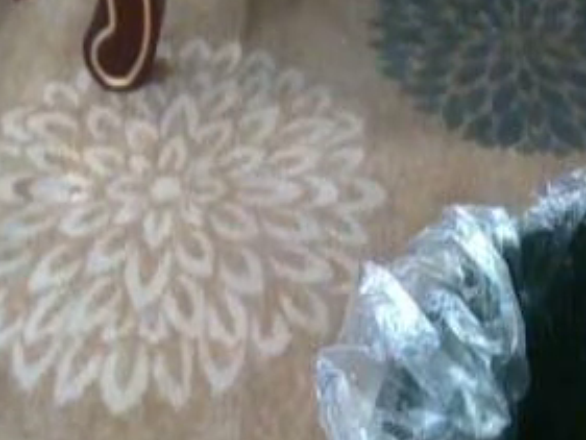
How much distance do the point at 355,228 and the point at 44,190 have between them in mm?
333

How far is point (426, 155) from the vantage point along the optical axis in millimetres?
770

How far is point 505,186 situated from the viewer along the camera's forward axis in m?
0.741

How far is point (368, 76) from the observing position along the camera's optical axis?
2.814 feet

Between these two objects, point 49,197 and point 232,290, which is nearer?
point 232,290

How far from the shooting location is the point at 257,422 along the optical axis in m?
0.561

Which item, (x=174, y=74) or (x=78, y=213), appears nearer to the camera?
(x=78, y=213)

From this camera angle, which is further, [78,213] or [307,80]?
[307,80]

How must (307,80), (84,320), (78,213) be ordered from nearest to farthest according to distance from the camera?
(84,320), (78,213), (307,80)

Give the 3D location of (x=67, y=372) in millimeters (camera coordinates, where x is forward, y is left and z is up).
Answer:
(594, 198, -101)

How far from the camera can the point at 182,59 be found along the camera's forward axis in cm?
88.5

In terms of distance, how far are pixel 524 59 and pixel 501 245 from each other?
28.24 inches

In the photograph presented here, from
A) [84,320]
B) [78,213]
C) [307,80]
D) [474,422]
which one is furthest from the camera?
[307,80]

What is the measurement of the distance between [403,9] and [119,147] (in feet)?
1.351

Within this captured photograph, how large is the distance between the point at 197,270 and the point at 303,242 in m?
0.108

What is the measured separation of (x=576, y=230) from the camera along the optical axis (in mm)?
225

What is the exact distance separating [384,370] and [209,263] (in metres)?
0.501

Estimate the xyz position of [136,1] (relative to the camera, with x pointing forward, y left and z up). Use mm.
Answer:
(792, 174, 181)

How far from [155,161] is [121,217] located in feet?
0.250

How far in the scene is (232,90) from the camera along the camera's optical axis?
2.772ft

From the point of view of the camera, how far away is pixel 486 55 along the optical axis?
88.5 centimetres

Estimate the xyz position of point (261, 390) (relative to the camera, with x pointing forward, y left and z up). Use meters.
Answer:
(0.581, 0.027, -0.111)

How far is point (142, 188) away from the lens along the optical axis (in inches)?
29.12
